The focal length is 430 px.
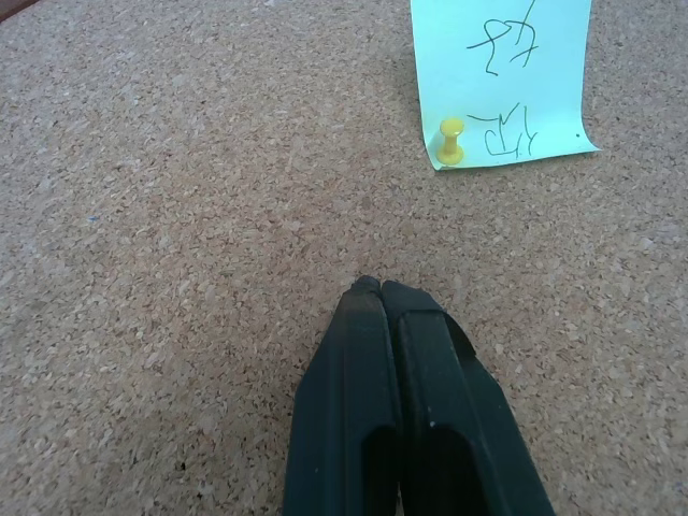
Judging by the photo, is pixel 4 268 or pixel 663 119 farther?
pixel 663 119

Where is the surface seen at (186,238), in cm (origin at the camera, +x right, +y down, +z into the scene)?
(-4.2, -0.6, 11.4)

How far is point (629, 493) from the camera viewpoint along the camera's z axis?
0.280ft

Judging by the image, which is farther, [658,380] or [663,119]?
[663,119]

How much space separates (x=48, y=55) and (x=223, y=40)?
6.3cm

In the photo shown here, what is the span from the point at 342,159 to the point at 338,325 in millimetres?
64

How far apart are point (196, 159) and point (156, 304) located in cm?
4.7

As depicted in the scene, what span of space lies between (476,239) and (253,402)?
2.77 inches

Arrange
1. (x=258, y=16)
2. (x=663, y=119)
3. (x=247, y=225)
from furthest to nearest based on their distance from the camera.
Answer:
(x=258, y=16)
(x=663, y=119)
(x=247, y=225)

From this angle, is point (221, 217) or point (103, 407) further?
point (221, 217)

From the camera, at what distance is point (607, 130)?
0.134 metres

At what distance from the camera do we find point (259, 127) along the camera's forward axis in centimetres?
13.4

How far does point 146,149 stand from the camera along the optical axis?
0.424ft

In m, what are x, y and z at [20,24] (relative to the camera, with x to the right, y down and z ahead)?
(-0.123, -0.091, 0.160)

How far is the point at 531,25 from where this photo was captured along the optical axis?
0.402 feet

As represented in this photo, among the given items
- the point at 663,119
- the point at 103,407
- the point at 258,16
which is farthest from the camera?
the point at 258,16

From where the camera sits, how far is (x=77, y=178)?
124mm

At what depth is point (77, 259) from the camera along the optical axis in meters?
0.111

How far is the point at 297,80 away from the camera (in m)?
0.145

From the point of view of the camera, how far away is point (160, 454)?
0.089 meters

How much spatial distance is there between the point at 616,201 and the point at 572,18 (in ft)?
0.182

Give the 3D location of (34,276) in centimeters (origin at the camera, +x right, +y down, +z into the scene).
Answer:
(-8.0, 0.4, 10.8)
